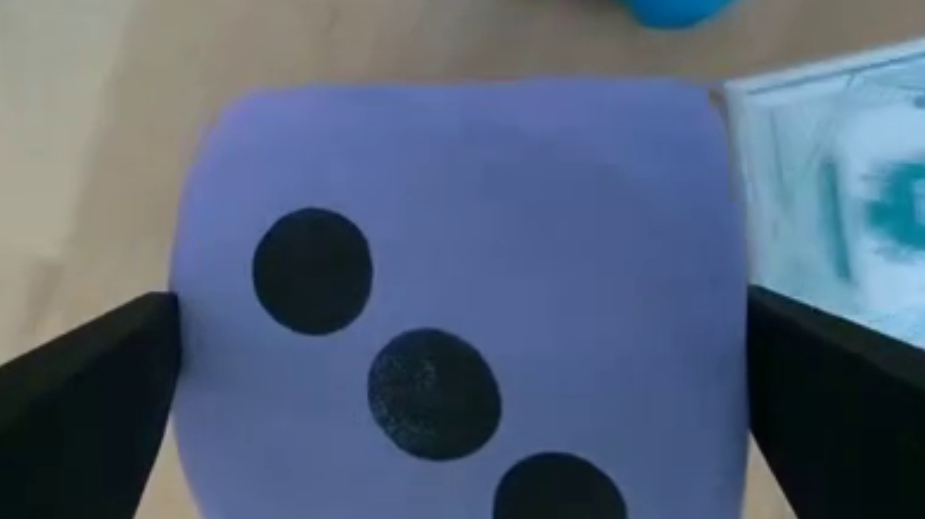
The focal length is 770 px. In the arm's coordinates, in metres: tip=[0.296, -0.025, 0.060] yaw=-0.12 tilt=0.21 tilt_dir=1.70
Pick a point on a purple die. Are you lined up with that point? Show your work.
Purple die: pixel (461, 316)
Where the gripper would land: (444, 314)
Offset right in the picture ~ 0.002 m
Offset up in the picture ~ 0.003 m
Picture right, in the arm's axes = (cos(yaw), sin(yaw)) = (cos(-0.12), sin(-0.12)) = (0.993, -0.120)
Picture up, in the arm's axes = (-sin(yaw), cos(yaw)) = (0.120, 0.993)
Move = offset right * picture right + offset up * picture up = 0.002 * (0.993, -0.120) + 0.003 * (0.120, 0.993) = (0.002, 0.003) m
Target = tip + move = (0.296, -0.025) + (0.002, 0.003) = (0.298, -0.022) m
Distance to move = sqrt(0.002**2 + 0.003**2) = 0.004 m
Lined up (within 0.02 m)? 0.004 < 0.02, so yes
